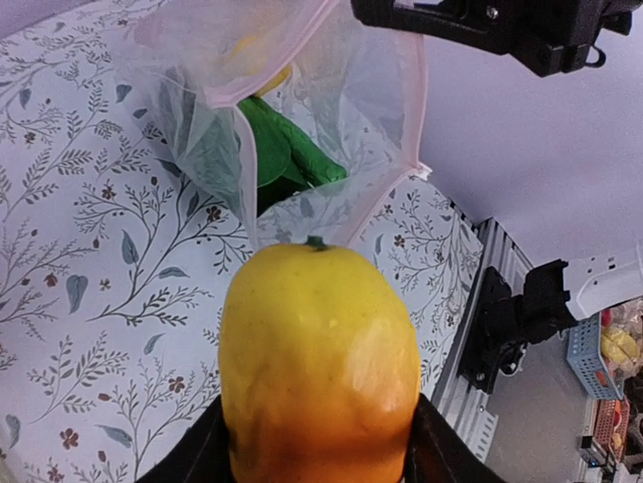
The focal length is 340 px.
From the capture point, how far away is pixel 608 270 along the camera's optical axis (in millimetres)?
285

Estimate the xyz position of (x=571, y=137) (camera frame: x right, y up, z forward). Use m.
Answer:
(0.391, 0.154, 0.415)

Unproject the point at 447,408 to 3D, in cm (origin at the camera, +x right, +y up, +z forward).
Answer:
(16.0, -21.2, 36.8)

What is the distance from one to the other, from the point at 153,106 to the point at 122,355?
26.2cm

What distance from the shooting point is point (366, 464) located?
6.8 cm

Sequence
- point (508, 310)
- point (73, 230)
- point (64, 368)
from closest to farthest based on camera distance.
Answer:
point (64, 368) < point (73, 230) < point (508, 310)

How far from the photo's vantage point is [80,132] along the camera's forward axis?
28.1 centimetres

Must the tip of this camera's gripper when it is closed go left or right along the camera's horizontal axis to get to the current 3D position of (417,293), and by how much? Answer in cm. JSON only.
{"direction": "right", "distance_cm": 12.4}

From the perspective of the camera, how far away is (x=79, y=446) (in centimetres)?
18.7

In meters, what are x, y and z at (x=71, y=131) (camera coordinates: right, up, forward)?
(-0.251, 0.107, 0.276)

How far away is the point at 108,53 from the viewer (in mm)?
327

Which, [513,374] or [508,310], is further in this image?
[513,374]

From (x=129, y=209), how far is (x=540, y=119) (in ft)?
1.82

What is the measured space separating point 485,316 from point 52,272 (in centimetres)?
51.5

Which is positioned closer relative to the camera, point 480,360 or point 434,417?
point 434,417

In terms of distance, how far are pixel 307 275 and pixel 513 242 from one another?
25.56 inches

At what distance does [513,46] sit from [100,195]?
33.3cm

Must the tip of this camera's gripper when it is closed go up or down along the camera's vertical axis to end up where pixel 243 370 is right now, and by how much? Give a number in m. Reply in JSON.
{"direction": "up", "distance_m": 0.022}

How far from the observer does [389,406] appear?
6.8 centimetres

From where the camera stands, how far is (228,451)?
77 millimetres

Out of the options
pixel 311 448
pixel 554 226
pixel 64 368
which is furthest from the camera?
pixel 554 226

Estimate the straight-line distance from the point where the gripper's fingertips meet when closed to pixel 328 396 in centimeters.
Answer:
3.4

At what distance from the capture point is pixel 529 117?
435 millimetres

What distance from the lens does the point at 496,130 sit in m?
0.48

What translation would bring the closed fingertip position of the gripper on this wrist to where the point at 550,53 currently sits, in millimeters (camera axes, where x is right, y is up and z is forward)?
(103, 133, 20)

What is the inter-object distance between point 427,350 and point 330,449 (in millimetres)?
359

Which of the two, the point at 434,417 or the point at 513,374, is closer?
the point at 434,417
